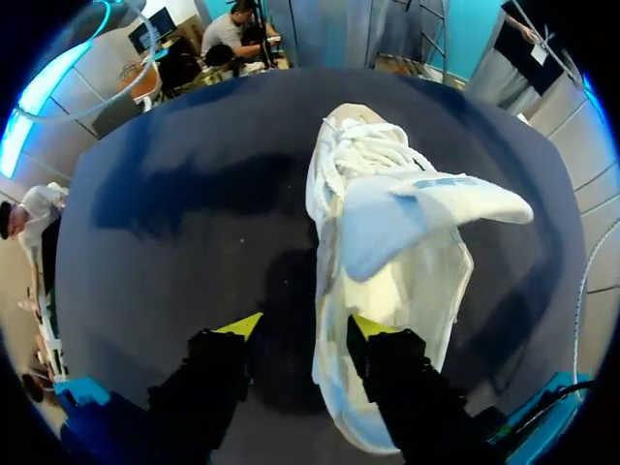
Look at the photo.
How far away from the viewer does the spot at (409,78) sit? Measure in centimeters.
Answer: It's 25.3 cm away.
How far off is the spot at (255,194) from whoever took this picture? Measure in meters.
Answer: Maybe 0.217 m.
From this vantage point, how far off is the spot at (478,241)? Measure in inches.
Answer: About 7.3 in.
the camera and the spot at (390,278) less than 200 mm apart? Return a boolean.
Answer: True
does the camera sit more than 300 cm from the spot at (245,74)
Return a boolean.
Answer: False
